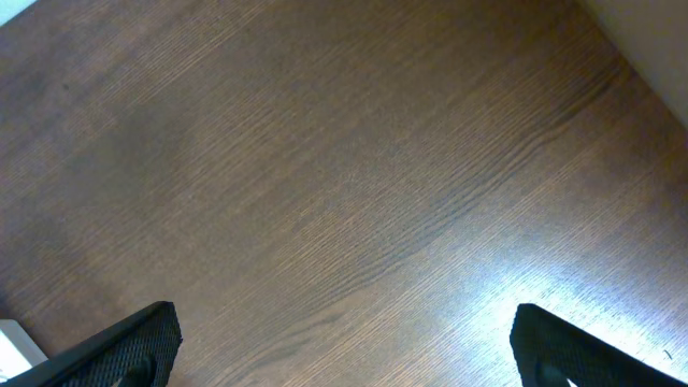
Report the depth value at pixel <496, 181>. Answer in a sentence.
Seen from the camera, pixel <496, 181> lies at a depth of 32.9 centimeters.
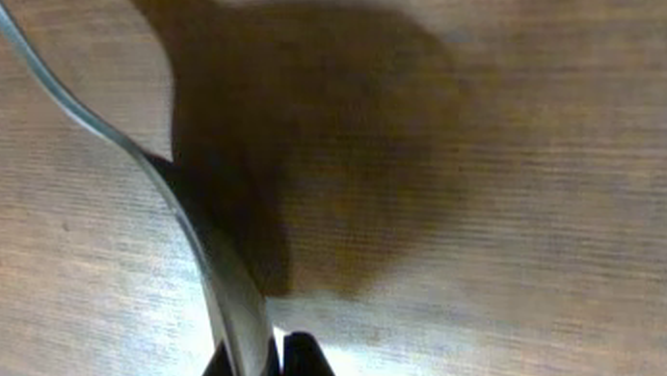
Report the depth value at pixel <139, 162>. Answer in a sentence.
Seen from the camera, pixel <139, 162> lies at a depth of 9.8 centimeters.
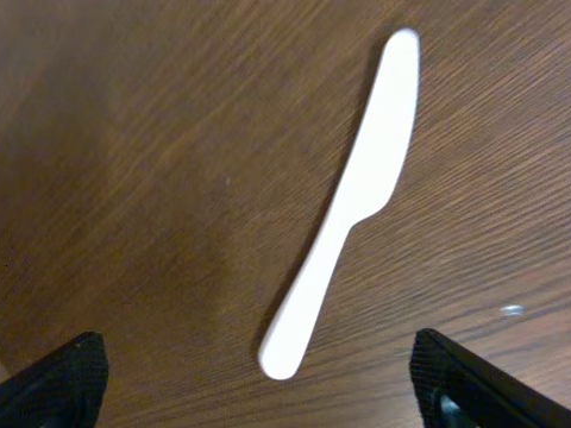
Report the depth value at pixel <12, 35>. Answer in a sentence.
Seen from the camera, pixel <12, 35> lies at a depth of 24.0 centimeters.
